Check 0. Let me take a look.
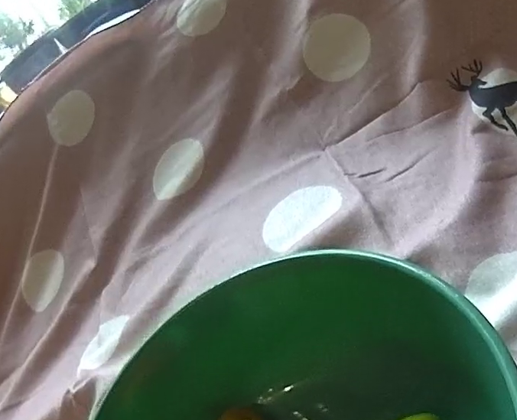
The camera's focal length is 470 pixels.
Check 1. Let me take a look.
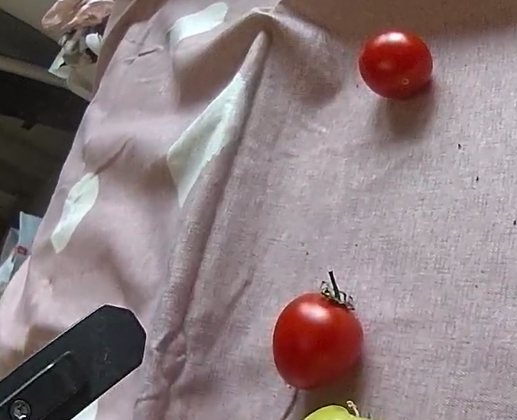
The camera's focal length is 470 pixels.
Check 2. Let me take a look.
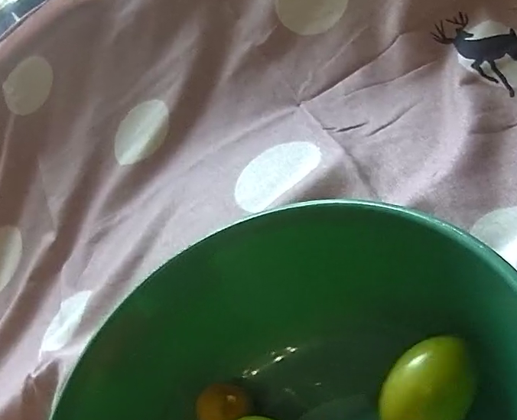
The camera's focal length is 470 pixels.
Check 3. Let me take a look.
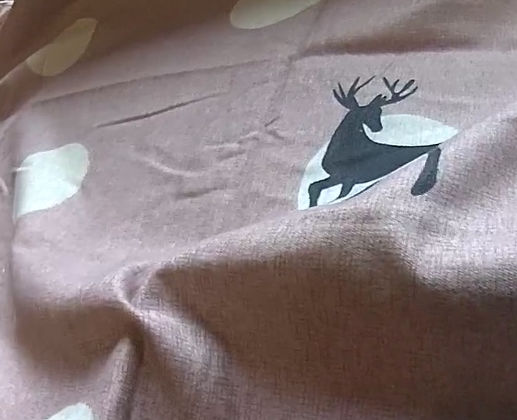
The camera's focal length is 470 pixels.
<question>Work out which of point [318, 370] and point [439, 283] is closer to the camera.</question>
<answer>Point [439, 283]</answer>
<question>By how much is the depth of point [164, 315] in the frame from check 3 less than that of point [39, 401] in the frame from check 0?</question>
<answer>23.4 cm</answer>
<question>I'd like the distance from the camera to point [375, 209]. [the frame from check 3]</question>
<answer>12.6 cm</answer>
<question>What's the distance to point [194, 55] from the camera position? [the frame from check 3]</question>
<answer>29.2 cm</answer>
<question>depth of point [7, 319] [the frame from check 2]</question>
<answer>38.9 cm</answer>
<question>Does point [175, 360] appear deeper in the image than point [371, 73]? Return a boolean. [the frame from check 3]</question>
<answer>False</answer>
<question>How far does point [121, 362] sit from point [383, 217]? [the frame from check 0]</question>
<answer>21.5 cm</answer>
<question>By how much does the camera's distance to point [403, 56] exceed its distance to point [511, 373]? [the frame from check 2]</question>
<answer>22.7 cm</answer>
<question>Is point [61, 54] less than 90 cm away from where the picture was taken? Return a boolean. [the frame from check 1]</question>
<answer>True</answer>
